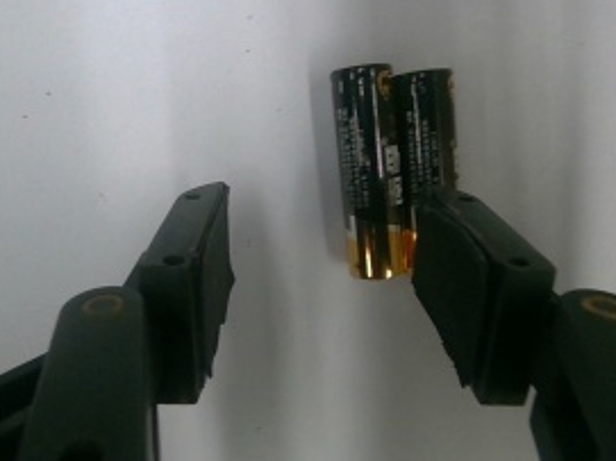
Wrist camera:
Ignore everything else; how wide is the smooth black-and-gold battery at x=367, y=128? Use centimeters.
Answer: 1.3 cm
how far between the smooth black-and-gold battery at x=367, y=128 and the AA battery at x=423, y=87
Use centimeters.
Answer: 1.6 cm
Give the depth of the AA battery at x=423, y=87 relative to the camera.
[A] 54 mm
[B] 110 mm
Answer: B
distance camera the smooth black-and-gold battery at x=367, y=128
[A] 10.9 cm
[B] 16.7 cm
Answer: A
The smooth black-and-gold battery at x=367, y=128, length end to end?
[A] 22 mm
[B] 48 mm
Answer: B
